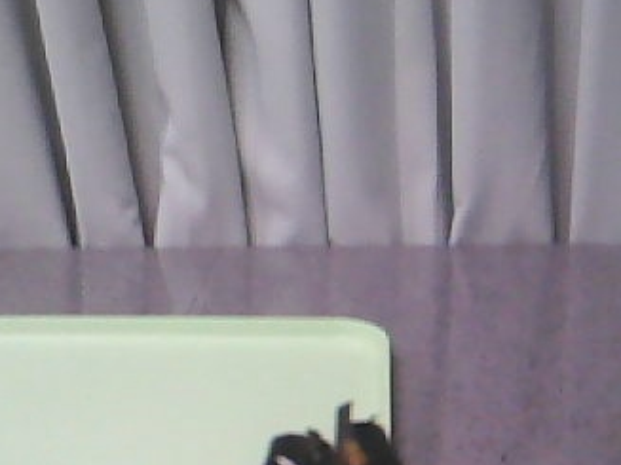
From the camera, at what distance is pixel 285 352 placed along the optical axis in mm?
561

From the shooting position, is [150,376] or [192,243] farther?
[192,243]

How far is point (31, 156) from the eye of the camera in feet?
2.57

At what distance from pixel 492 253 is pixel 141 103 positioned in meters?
0.32

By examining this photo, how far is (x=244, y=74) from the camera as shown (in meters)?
0.77

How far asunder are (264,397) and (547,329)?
0.20m

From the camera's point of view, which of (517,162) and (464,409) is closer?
(464,409)

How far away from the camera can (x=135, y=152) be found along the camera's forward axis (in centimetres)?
79.8

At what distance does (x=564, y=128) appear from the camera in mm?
758

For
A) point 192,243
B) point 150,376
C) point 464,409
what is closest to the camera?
point 464,409

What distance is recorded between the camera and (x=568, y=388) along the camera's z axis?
50.8 centimetres

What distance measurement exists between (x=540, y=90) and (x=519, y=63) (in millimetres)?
29

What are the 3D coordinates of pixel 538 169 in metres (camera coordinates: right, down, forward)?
(0.184, -0.051, 0.757)

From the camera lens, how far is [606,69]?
2.382 feet

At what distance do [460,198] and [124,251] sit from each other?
285 millimetres

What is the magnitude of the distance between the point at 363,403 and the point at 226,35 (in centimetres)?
38.6

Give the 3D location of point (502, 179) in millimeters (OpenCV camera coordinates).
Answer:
(156, -43, 761)

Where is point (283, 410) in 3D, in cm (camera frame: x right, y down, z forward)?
(-1.4, 9.3, 48.5)

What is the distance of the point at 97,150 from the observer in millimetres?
781

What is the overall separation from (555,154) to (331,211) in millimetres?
189

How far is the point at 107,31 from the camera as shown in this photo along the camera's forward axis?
770mm

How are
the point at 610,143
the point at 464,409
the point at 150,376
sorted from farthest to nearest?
the point at 610,143, the point at 150,376, the point at 464,409
